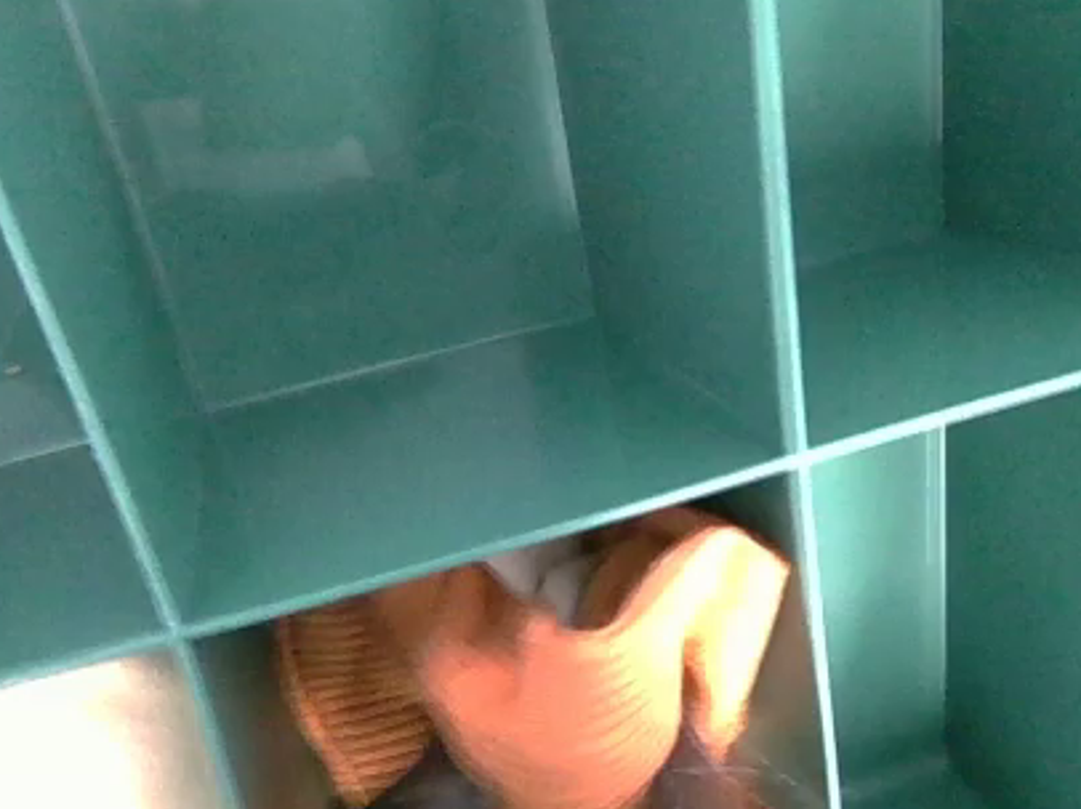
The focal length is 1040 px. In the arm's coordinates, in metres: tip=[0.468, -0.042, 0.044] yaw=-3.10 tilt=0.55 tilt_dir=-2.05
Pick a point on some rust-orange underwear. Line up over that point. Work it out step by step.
Rust-orange underwear: pixel (565, 733)
Where the gripper would land: (561, 684)
Gap right in the picture ≈ -0.011 m
Gap up in the picture ≈ 0.019 m (measured parallel to the ground, though from here the point appears below the landing spot)
Picture right, in the arm's axes = (cos(yaw), sin(yaw)) = (cos(-3.10), sin(-3.10)) = (-0.999, -0.042)
Picture up, in the arm's axes = (-sin(yaw), cos(yaw)) = (0.042, -0.999)
Move = gap right * picture right + gap up * picture up = -0.011 * (-0.999, -0.042) + 0.019 * (0.042, -0.999) = (0.012, -0.019) m
Target = tip + move = (0.468, -0.042) + (0.012, -0.019) = (0.480, -0.061) m
Length of the move = sqrt(0.012^2 + (-0.019)^2) = 0.022 m
Lined up before the move (within 0.02 m)? 0.022 >= 0.02, so no
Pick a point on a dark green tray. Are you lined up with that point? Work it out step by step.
Dark green tray: pixel (392, 443)
Where the gripper would land: (561, 684)
Gap right in the picture ≈ -0.021 m
Gap up in the picture ≈ 0.040 m
Picture right, in the arm's axes = (cos(yaw), sin(yaw)) = (cos(-3.10), sin(-3.10)) = (-0.999, -0.042)
Picture up, in the arm's axes = (-sin(yaw), cos(yaw)) = (0.042, -0.999)
Move = gap right * picture right + gap up * picture up = -0.021 * (-0.999, -0.042) + 0.040 * (0.042, -0.999) = (0.023, -0.039) m
Target = tip + move = (0.468, -0.042) + (0.023, -0.039) = (0.491, -0.081) m
Length of the move = sqrt(0.023^2 + (-0.039)^2) = 0.045 m
Lined up (within 0.02 m)? 0.045 >= 0.02, so no
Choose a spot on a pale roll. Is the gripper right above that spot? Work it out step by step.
Pale roll: pixel (19, 773)
Where the gripper would land: (561, 684)
Gap right in the picture ≈ -0.066 m
Gap up in the picture ≈ 0.012 m (measured parallel to the ground, though from here the point appears below the landing spot)
Picture right, in the arm's axes = (cos(yaw), sin(yaw)) = (cos(-3.10), sin(-3.10)) = (-0.999, -0.042)
Picture up, in the arm's axes = (-sin(yaw), cos(yaw)) = (0.042, -0.999)
Move = gap right * picture right + gap up * picture up = -0.066 * (-0.999, -0.042) + 0.012 * (0.042, -0.999) = (0.066, -0.009) m
Target = tip + move = (0.468, -0.042) + (0.066, -0.009) = (0.534, -0.051) m
Length of the move = sqrt(0.066^2 + (-0.009)^2) = 0.067 m
Lined up (within 0.02 m)? 0.067 >= 0.02, so no
